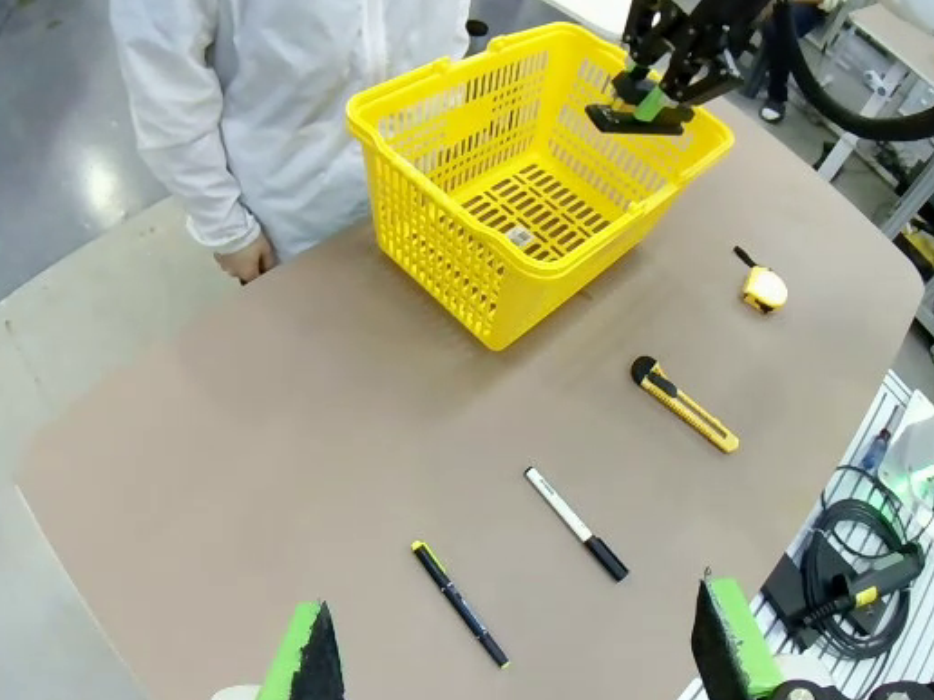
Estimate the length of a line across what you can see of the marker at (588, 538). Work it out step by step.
Physical span ≈ 13.7 cm
Endpoints: (527, 469), (623, 577)
Span in pixels = √((623 - 527)² + (577 - 469)²) = 144 px
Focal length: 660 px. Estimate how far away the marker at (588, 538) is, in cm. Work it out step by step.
Distance = focal length × physical span / span in pixels = 660 × 13.7 / 144 = 62.8 cm
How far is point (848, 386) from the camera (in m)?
0.755
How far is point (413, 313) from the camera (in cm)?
68.1
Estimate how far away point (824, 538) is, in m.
0.801
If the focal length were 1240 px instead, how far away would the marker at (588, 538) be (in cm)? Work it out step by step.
Distance = focal length × physical span / span in pixels = 1240 × 13.7 / 144 = 118.0 cm
